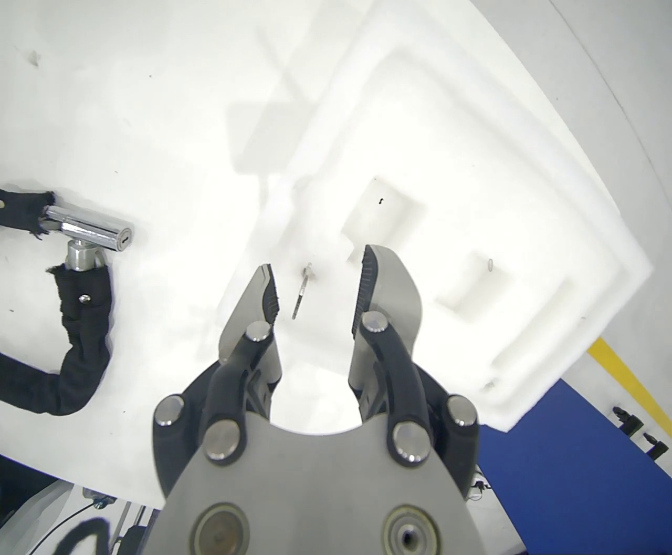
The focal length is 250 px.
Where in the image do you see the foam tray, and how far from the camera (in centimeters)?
(472, 198), 15.1 centimeters

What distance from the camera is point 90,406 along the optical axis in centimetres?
22.0

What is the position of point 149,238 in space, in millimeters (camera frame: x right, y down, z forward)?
(-124, -17, 174)

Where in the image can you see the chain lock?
[84, 325]

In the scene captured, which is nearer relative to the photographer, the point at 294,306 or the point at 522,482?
the point at 294,306

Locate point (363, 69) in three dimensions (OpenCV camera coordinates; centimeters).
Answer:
(1.8, -9.2, 11.5)

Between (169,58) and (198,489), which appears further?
(169,58)

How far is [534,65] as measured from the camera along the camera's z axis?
697mm

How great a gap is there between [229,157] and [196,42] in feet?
0.214

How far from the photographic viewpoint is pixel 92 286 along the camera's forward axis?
6.70 inches

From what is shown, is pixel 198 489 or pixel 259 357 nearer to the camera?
pixel 198 489

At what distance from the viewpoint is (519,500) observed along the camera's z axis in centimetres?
60.3

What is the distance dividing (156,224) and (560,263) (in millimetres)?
294

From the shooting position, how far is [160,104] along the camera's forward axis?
14.6 centimetres

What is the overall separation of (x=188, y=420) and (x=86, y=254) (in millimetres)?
161

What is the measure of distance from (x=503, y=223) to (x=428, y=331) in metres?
0.091

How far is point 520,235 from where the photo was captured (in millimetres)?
163

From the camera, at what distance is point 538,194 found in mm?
151

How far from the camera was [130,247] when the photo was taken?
6.86 inches

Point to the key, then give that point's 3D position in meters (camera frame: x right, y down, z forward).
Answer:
(301, 295), at (-0.016, 0.020, 0.161)
